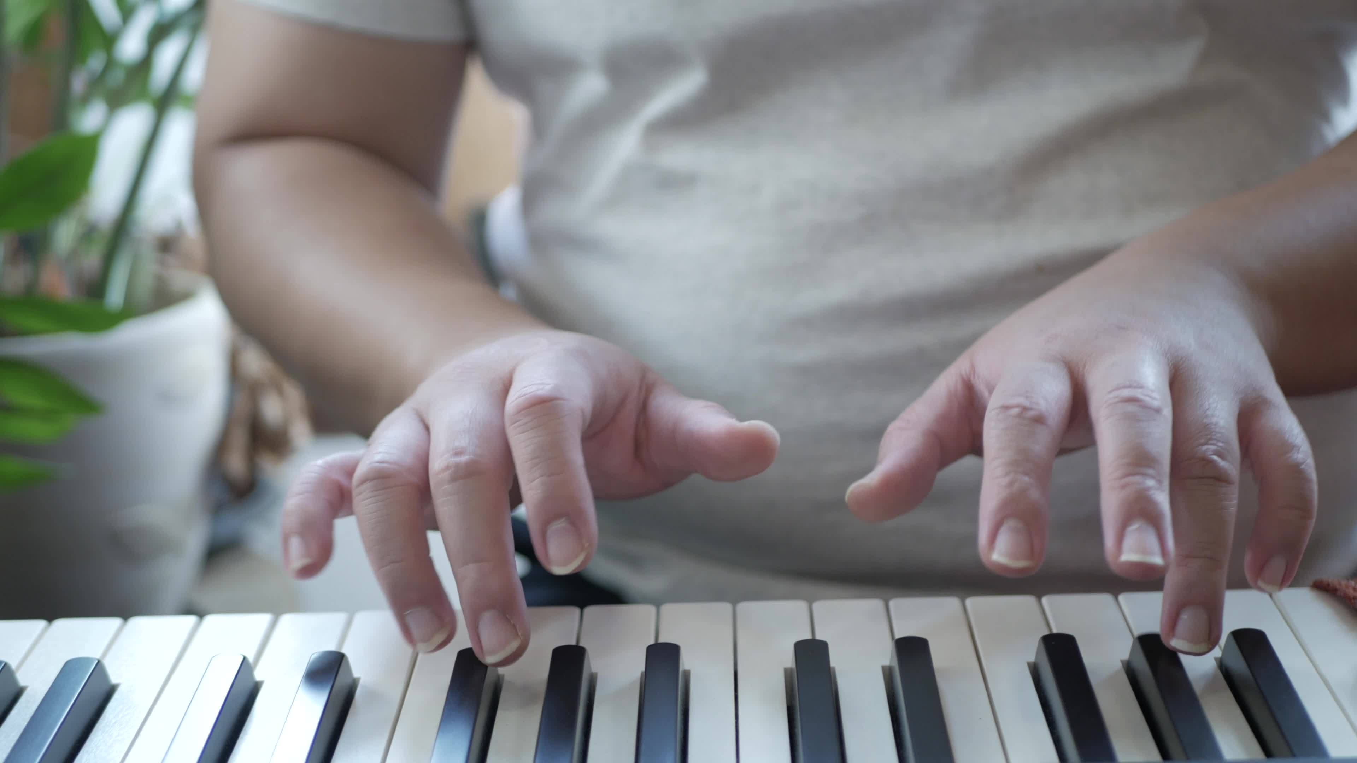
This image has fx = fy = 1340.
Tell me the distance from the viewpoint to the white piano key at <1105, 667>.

382 millimeters

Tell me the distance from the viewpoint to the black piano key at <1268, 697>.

362 millimeters

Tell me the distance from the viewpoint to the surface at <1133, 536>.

335 millimeters

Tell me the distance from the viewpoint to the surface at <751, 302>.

534 millimeters

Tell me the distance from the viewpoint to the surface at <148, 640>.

422 millimeters

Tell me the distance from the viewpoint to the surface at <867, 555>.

530 millimeters

